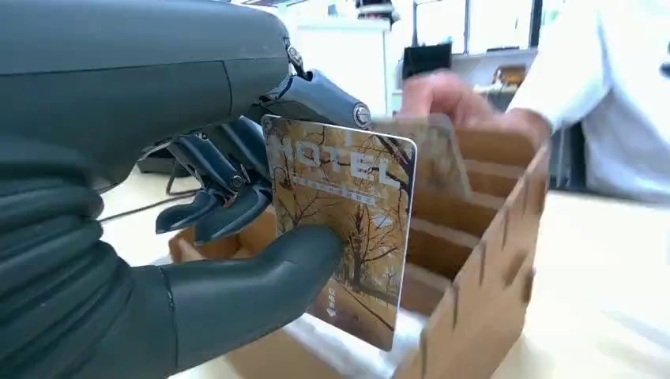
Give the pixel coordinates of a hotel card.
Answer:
(344, 222)

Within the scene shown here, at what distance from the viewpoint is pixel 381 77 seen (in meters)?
0.530
